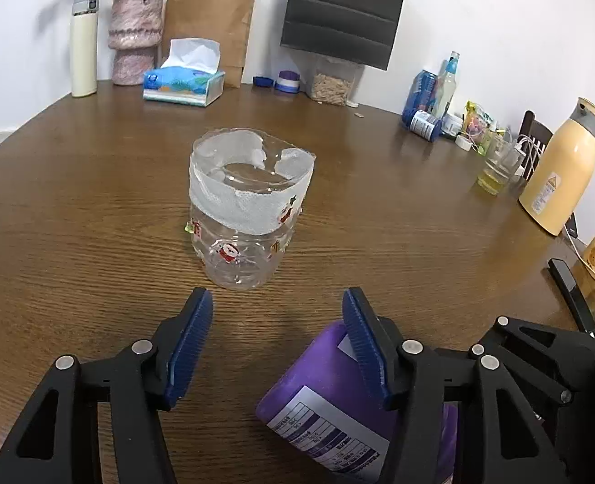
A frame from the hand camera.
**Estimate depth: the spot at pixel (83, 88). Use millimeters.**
397mm

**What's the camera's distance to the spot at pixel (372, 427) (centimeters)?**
8.8cm

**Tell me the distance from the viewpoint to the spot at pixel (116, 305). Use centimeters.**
15.5cm

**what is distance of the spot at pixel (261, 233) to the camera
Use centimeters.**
14.6cm

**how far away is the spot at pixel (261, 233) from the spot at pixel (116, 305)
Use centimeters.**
11.1cm

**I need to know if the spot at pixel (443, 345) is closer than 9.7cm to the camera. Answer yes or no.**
No

